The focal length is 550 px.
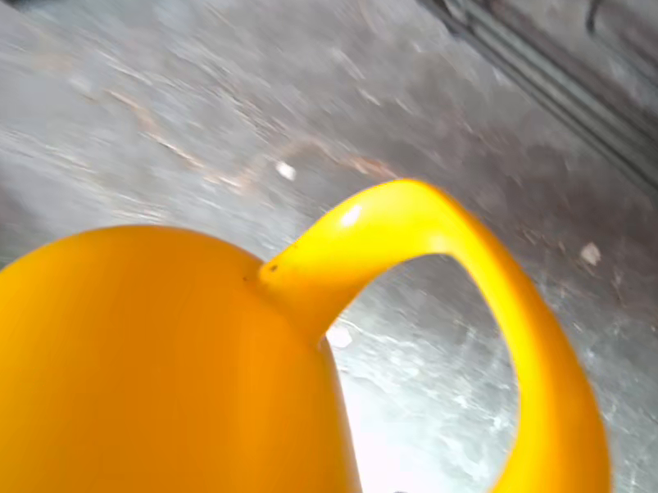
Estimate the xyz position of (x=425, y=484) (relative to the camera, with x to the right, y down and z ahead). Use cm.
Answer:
(4.3, 9.6, 24.4)

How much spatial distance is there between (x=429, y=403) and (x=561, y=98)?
0.454ft

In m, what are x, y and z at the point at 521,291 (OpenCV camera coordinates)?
(0.022, 0.005, 0.061)

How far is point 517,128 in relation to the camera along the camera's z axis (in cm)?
24.2

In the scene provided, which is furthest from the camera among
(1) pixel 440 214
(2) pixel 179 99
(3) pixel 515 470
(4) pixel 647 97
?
(2) pixel 179 99

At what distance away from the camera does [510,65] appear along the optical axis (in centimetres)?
24.4

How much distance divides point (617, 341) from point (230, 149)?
0.650 feet

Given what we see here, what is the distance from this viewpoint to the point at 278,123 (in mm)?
277

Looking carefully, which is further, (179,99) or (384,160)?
(179,99)

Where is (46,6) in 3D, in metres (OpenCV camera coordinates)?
(-0.167, -0.133, 0.327)

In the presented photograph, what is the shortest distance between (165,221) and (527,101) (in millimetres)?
188

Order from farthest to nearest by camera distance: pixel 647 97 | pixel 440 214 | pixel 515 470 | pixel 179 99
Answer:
pixel 179 99
pixel 647 97
pixel 440 214
pixel 515 470

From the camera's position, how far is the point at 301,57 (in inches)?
10.85

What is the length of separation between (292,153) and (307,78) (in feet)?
0.12

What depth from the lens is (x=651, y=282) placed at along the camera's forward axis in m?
0.22

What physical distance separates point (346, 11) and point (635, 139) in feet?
0.48

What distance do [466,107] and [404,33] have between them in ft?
0.15

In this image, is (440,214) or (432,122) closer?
(440,214)

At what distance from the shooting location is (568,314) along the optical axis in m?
0.23

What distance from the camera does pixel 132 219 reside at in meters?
0.30

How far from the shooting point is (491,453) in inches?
9.31

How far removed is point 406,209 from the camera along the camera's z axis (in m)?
0.09
